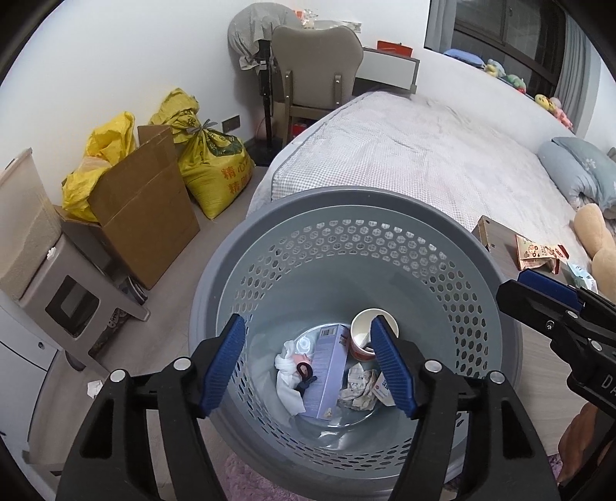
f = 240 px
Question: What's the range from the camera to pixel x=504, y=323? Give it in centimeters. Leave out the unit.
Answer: 14.6

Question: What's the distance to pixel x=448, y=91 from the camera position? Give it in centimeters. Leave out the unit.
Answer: 111.4

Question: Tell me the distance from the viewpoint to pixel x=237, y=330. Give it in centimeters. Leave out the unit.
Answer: 10.2

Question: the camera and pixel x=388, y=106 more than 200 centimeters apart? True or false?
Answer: false

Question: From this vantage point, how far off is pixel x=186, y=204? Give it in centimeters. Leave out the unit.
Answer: 90.2

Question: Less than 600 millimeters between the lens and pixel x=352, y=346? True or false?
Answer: true

